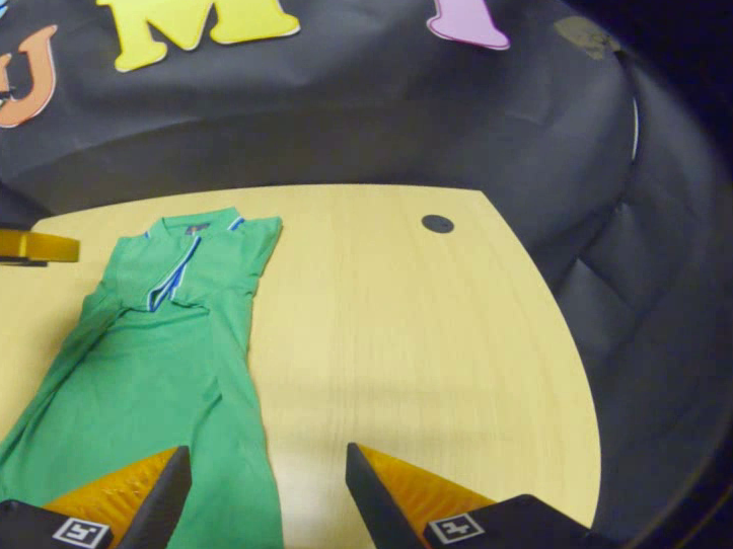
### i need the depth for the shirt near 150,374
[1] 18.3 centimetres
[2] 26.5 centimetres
2

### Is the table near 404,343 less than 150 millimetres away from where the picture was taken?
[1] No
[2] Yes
1

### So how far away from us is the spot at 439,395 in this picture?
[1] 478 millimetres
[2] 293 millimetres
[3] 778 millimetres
2

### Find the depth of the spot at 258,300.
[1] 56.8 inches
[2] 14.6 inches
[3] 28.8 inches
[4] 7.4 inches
2

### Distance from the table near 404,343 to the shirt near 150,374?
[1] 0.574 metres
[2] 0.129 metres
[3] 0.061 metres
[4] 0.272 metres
4

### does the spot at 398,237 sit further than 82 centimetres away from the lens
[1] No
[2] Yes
1

